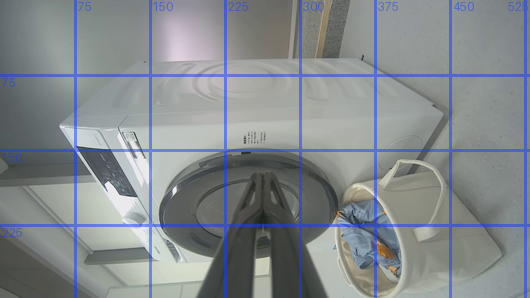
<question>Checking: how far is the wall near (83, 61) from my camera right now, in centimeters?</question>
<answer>113.0 cm</answer>
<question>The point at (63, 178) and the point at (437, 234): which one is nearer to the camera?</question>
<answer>the point at (437, 234)</answer>
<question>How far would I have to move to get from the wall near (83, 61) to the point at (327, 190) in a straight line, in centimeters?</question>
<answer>146.4 cm</answer>
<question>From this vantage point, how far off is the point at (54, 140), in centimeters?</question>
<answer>137.5 cm</answer>
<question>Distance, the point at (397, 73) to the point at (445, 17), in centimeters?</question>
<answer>18.8 cm</answer>
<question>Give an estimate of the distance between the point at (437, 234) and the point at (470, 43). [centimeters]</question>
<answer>40.6 cm</answer>
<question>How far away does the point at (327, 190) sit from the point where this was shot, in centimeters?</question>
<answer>50.6 cm</answer>
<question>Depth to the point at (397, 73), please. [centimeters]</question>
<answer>63.1 cm</answer>
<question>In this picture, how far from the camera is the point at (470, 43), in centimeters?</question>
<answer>41.2 cm</answer>
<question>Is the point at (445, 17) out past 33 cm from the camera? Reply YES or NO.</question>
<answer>YES</answer>
